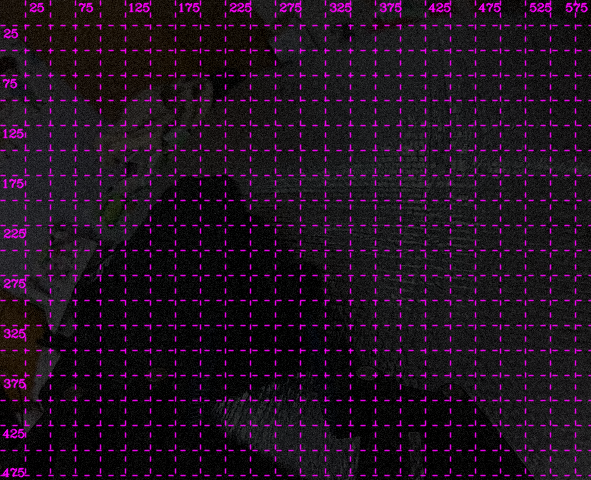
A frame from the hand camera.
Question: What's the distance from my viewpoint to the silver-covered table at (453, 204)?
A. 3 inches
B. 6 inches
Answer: B.

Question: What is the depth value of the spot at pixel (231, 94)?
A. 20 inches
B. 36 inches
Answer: A.

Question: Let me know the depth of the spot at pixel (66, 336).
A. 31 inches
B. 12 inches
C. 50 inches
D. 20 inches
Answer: A.

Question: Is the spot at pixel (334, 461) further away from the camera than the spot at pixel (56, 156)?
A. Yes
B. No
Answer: B.

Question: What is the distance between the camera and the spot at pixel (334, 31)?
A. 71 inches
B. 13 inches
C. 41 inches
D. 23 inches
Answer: C.

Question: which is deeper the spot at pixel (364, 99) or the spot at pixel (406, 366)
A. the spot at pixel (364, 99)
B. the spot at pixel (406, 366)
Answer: A.

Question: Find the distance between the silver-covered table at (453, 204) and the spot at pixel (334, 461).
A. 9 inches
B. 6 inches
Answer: B.

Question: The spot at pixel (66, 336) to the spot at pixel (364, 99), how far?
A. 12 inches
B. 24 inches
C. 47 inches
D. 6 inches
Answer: C.

